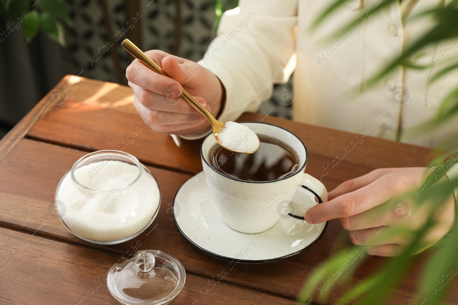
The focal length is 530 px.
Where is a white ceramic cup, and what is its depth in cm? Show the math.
Location: (265, 194)
Edge pixels: (209, 189), (323, 185)
Size in pixels = sqrt((323 - 209)^2 + (189 - 185)^2) = 114 px
Actual size ≈ 10.7 cm
Depth = focal length * actual size / size in pixels = 530 * 10.7 / 114 = 49.7 cm
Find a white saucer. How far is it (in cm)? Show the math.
Location: (232, 240)
Edge pixels: (173, 210), (309, 247)
Size in pixels = sqrt((309 - 173)^2 + (247 - 210)^2) = 141 px
Actual size ≈ 13.6 cm
Depth = focal length * actual size / size in pixels = 530 * 13.6 / 141 = 51.1 cm
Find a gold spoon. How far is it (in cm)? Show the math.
Location: (185, 93)
Edge pixels: (123, 40), (251, 153)
Size in pixels = sqrt((251 - 123)^2 + (153 - 40)^2) = 171 px
Actual size ≈ 17.2 cm
Depth = focal length * actual size / size in pixels = 530 * 17.2 / 171 = 53.3 cm
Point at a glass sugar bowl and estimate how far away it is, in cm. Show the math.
Location: (107, 198)
Edge pixels: (54, 203), (160, 191)
Size in pixels = sqrt((160 - 54)^2 + (203 - 191)^2) = 107 px
Actual size ≈ 9.7 cm
Depth = focal length * actual size / size in pixels = 530 * 9.7 / 107 = 48.0 cm
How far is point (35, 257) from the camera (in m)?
0.476
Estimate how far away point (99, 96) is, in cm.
71.0
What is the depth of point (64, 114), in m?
0.673
